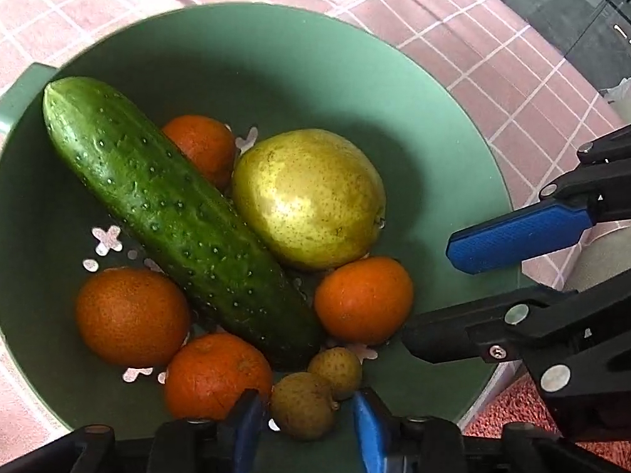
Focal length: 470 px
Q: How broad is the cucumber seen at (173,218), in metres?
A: around 0.036 m
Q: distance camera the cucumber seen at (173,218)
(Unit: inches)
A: around 6.5 in
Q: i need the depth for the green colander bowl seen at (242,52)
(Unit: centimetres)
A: around 19.9 cm
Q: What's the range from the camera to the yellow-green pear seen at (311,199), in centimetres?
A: around 18.1 cm
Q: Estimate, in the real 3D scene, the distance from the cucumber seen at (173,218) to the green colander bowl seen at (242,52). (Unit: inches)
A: around 3.7 in
